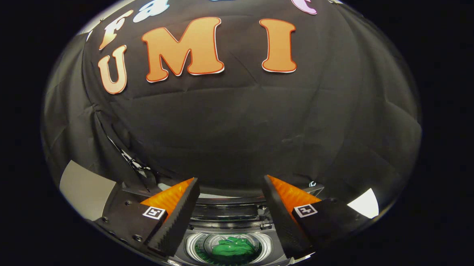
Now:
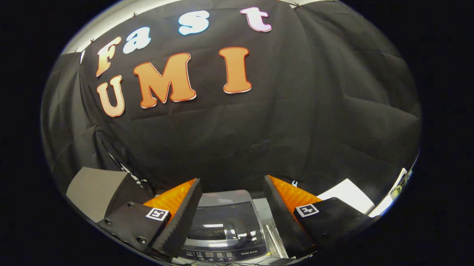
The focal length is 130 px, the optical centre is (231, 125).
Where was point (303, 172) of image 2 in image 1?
[323, 174]
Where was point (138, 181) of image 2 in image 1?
[140, 169]
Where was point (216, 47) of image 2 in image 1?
[256, 16]
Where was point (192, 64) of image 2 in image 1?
[223, 30]
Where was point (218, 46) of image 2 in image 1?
[258, 16]
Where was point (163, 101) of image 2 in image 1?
[177, 74]
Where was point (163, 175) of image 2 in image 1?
[169, 164]
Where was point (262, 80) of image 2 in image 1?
[307, 64]
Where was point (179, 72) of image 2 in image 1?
[204, 38]
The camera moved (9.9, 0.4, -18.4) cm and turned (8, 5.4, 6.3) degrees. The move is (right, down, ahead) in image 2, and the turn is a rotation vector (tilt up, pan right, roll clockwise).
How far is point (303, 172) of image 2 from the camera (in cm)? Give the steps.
In image 1: (323, 174)
Lens distortion: too large to triangulate
Depth ≈ 100.9 cm
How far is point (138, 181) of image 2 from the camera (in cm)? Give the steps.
In image 1: (140, 169)
Lens distortion: too large to triangulate
Depth ≈ 91.6 cm
